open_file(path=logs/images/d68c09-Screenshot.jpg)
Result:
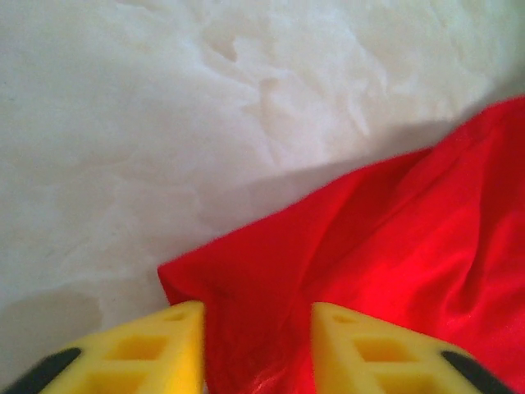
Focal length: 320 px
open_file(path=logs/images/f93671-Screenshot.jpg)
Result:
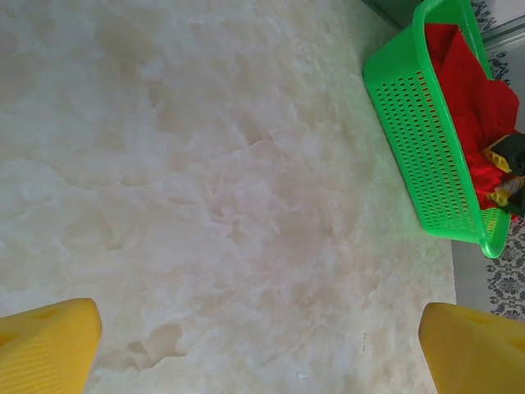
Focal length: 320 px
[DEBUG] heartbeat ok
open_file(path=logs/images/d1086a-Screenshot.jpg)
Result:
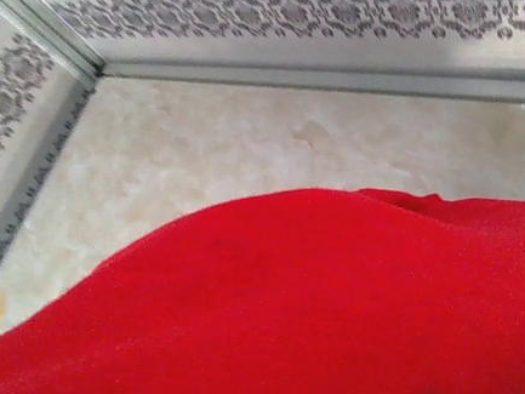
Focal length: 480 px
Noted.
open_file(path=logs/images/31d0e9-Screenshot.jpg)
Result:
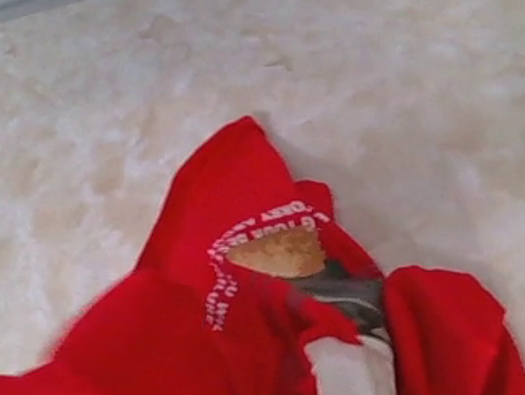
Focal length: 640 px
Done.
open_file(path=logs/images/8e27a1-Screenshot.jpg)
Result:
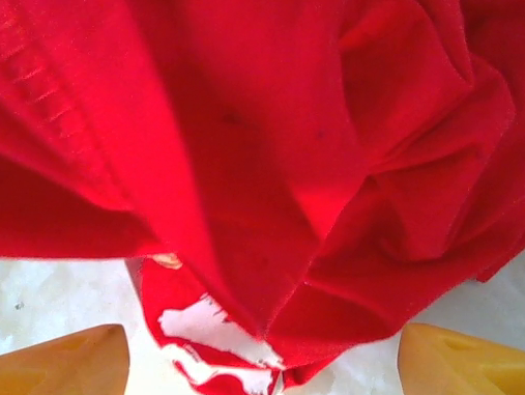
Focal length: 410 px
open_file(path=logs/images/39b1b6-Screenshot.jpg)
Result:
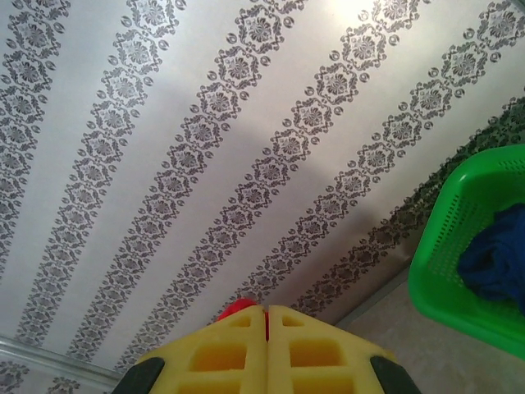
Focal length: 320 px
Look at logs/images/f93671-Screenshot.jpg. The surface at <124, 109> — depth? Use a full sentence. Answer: Along the camera's viewing axis, the surface at <124, 109> is 22.8 centimeters out.
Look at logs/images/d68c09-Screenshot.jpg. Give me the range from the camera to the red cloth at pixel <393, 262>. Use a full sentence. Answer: The camera sees the red cloth at pixel <393, 262> at a depth of 12.6 centimeters.
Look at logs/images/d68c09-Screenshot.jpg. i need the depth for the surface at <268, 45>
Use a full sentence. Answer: The surface at <268, 45> has a depth from the camera of 12.2 centimeters.
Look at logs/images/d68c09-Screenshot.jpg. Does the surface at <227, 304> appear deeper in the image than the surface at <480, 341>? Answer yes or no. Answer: No
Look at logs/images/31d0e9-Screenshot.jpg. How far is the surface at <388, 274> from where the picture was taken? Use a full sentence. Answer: The distance from the camera to the surface at <388, 274> is 37.8 centimeters.
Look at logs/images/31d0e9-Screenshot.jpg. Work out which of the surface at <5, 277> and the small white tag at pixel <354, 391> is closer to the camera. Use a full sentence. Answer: Between the surface at <5, 277> and the small white tag at pixel <354, 391>, the one more in the foreground is the small white tag at pixel <354, 391>.
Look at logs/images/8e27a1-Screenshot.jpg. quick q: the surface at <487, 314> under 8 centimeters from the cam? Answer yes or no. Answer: No
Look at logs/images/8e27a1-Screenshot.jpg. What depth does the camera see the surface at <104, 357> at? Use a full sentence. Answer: The depth at the surface at <104, 357> is 8.0 centimeters.
